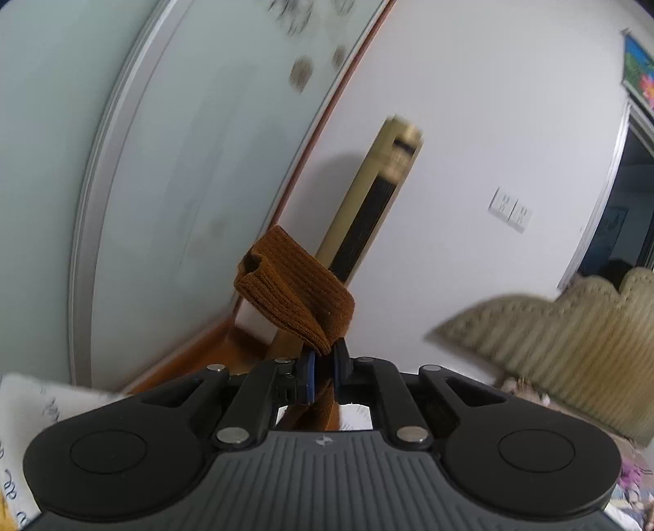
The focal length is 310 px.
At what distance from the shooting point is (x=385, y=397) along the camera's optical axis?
0.243 feet

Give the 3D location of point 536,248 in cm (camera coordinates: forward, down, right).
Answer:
(95.7, -8.8, 80.9)

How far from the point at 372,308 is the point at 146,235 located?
83.8cm

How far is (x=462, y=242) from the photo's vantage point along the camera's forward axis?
3.330 feet

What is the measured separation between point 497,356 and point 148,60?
1.30m

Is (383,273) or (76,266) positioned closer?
(76,266)

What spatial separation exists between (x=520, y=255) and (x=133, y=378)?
1.30 meters

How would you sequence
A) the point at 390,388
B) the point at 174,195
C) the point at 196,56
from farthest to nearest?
the point at 174,195
the point at 196,56
the point at 390,388

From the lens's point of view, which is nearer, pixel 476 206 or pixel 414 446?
pixel 414 446

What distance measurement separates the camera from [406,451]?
0.179 ft

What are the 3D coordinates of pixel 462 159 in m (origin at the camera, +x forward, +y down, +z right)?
(0.953, -0.396, 0.492)

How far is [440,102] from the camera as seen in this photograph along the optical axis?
919mm

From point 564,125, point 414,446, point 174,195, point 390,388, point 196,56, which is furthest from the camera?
point 564,125

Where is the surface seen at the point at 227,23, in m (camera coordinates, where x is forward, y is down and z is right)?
(0.341, -0.385, -0.148)

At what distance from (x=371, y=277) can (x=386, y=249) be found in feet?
0.37

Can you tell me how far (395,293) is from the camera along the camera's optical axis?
1098mm

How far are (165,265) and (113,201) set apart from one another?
0.803 ft

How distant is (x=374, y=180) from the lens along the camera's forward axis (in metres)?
0.82

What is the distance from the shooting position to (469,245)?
3.317 feet

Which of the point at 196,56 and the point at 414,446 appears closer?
the point at 414,446

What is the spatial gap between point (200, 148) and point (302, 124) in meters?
0.47

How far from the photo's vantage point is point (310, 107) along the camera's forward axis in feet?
2.78

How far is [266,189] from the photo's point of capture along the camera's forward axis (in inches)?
35.58
